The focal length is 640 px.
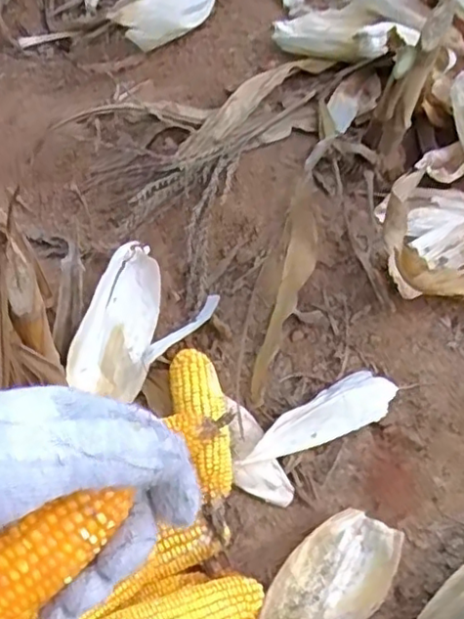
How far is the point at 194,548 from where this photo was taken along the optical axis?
609 millimetres

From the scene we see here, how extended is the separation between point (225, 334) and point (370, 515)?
245mm

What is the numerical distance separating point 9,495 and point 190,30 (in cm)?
90.8

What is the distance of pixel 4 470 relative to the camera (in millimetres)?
224

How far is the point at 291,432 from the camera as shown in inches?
26.80

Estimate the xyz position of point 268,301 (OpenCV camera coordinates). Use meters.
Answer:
(0.040, -0.008, 0.751)

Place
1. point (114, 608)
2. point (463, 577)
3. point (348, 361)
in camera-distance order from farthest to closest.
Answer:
point (348, 361), point (463, 577), point (114, 608)

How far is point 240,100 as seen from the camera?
0.841 m

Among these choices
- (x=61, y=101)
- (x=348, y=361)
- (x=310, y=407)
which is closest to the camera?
(x=310, y=407)

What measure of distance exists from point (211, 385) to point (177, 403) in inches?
1.57

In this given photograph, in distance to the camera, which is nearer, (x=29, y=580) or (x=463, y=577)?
(x=29, y=580)

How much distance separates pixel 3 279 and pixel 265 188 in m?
0.416

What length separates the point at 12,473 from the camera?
0.737ft

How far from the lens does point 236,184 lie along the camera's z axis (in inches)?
30.89

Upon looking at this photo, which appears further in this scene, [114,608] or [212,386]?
[212,386]

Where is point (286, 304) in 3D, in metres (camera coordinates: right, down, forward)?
(0.061, -0.004, 0.748)

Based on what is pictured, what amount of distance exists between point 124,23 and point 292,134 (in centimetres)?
28.2

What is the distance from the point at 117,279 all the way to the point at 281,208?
0.708ft

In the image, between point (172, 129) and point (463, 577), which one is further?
point (172, 129)

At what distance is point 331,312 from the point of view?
772mm

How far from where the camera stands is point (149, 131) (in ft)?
2.668

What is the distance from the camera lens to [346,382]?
2.452 ft

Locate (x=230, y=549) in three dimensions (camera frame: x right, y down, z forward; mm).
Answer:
(-2, 247, 648)
